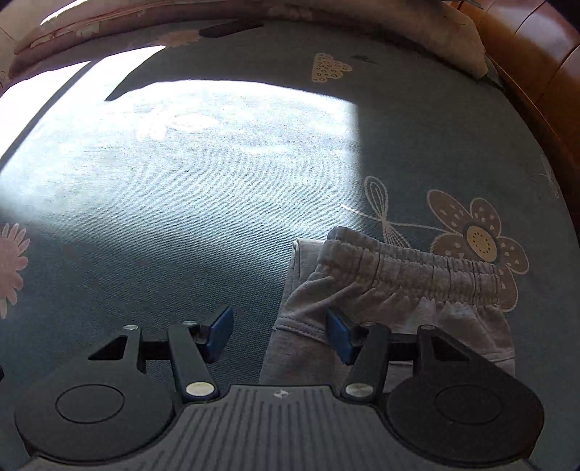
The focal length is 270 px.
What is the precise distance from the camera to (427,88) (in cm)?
39.9

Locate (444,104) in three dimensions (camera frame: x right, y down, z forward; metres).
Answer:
(0.295, -0.265, 0.380)

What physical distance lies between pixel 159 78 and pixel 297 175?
318 millimetres

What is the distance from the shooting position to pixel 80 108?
31.8 centimetres

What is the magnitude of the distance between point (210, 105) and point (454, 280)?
0.34m

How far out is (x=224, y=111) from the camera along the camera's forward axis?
30.5cm

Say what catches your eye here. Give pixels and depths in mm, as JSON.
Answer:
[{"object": "bed", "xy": [181, 217], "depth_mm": 231}, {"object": "grey sweatpants", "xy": [381, 290], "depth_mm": 167}]

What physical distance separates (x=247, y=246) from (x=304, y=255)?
0.166ft

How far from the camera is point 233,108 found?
1.011 feet

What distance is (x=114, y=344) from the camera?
0.07 metres

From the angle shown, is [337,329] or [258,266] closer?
[337,329]

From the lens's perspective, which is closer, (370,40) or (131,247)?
(131,247)

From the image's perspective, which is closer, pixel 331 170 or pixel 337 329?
pixel 337 329

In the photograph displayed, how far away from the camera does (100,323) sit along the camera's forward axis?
7.11 inches

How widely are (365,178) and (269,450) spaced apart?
268 millimetres

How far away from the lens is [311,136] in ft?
0.95

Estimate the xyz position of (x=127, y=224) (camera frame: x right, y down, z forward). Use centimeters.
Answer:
(-14.7, -2.3, 22.4)

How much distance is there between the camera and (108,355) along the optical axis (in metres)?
0.07
